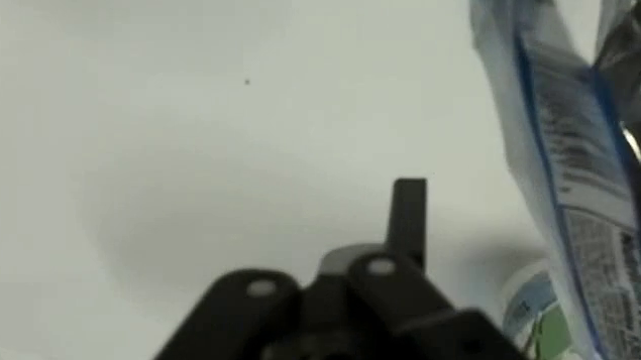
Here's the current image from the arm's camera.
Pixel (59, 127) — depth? 28.6 cm
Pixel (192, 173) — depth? 30.2 cm
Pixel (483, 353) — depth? 9.2 cm
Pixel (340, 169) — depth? 29.9 cm
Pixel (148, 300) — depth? 35.8 cm
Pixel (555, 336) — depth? 30.8 cm
